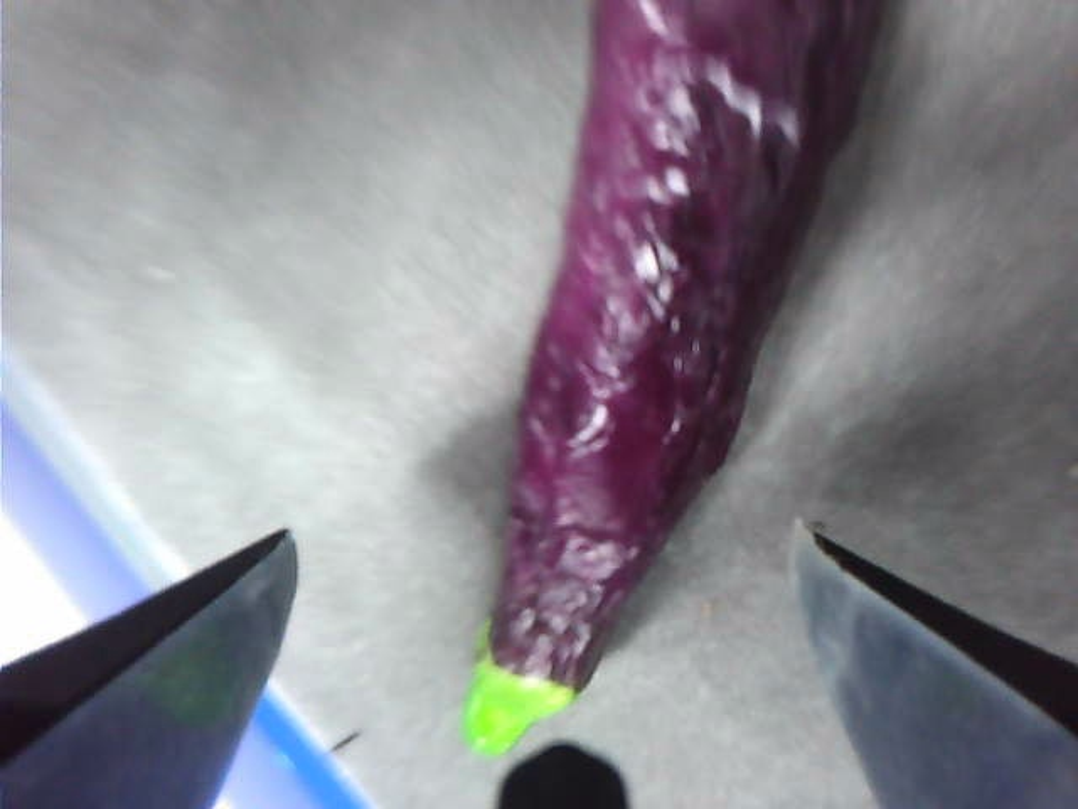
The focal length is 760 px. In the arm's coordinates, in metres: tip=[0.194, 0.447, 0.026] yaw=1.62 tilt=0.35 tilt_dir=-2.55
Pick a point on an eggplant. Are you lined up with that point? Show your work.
Eggplant: at (725, 100)
Spot straight below the gripper: (551, 548)
Offset right in the picture ≈ 0.026 m
Offset up in the picture ≈ 0.070 m
Picture right, in the arm's axes = (cos(yaw), sin(yaw)) = (cos(1.62), sin(1.62)) = (-0.049, 0.999)
Picture up, in the arm's axes = (-sin(yaw), cos(yaw)) = (-0.999, -0.049)
Move = offset right · picture right + offset up · picture up = 0.026 · (-0.049, 0.999) + 0.070 · (-0.999, -0.049) = (-0.071, 0.023) m
New position = tip + move = (0.194, 0.447) + (-0.071, 0.023) = (0.123, 0.470) m
Distance to move = √((-0.071)² + 0.023²) = 0.075 m
Lined up (within 0.02 m)? 0.075 ≥ 0.02, so no
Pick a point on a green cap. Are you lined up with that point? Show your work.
Green cap: at (507, 700)
Spot straight below the gripper: (551, 548)
Offset right in the picture ≈ -0.007 m
Offset up in the picture ≈ -0.027 m
Picture right, in the arm's axes = (cos(yaw), sin(yaw)) = (cos(1.62), sin(1.62)) = (-0.049, 0.999)
Picture up, in the arm's axes = (-sin(yaw), cos(yaw)) = (-0.999, -0.049)
Move = offset right · picture right + offset up · picture up = -0.007 · (-0.049, 0.999) + (-0.027) · (-0.999, -0.049) = (0.027, -0.006) m
New position = tip + move = (0.194, 0.447) + (0.027, -0.006) = (0.221, 0.441) m
Distance to move = √(0.027² + (-0.006)²) = 0.028 m
Lined up (within 0.02 m)? 0.028 ≥ 0.02, so no
